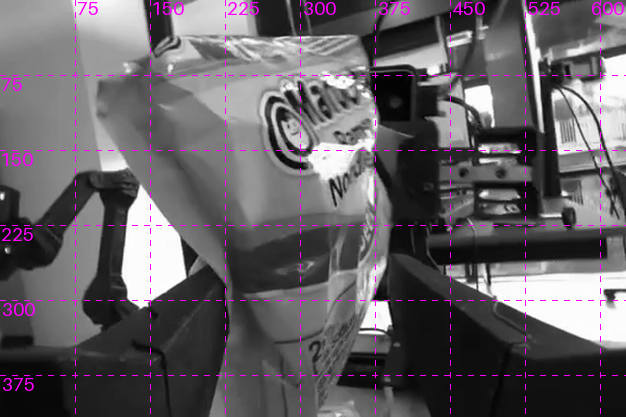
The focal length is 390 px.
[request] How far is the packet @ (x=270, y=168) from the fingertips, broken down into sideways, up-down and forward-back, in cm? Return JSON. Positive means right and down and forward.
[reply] {"right_cm": -1.2, "down_cm": -3.2, "forward_cm": -0.8}
